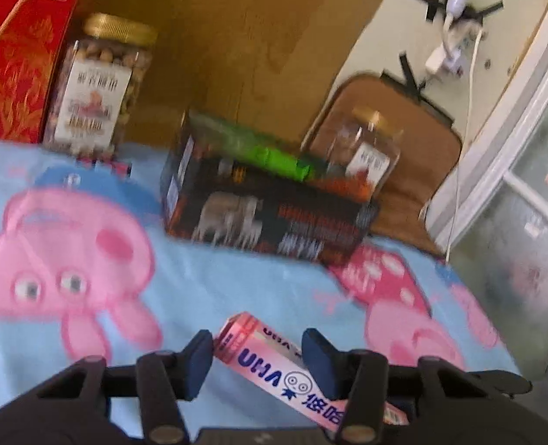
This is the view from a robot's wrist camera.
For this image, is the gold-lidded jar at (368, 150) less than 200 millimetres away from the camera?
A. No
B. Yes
A
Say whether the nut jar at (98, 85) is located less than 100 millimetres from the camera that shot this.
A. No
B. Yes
A
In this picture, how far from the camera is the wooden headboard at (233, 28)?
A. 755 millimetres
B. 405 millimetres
B
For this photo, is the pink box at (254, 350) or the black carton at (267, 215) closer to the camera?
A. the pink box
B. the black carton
A
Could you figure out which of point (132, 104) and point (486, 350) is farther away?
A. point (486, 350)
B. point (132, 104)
A
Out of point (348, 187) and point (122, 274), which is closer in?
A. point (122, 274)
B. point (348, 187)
A
